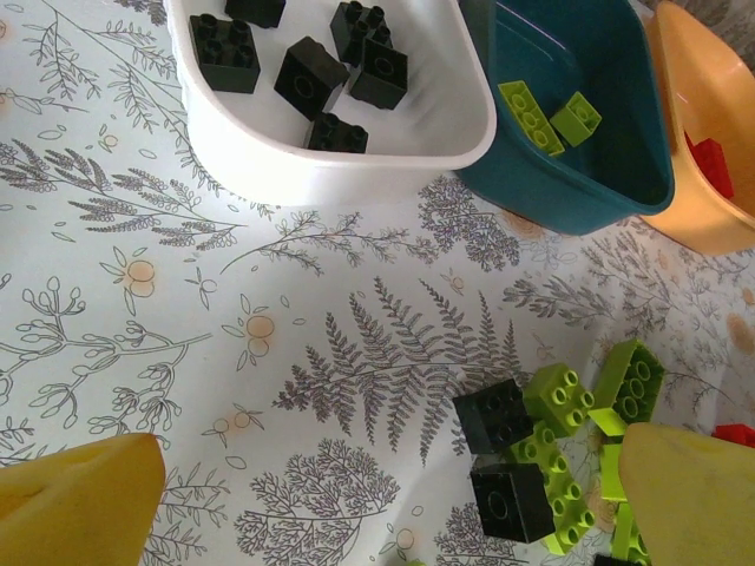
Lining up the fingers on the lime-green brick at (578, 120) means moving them 0.15 m to the right and 0.03 m up.
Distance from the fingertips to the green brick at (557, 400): 0.19 m.
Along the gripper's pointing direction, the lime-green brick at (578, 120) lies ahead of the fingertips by 0.32 m.
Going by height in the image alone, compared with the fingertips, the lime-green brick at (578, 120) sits higher.
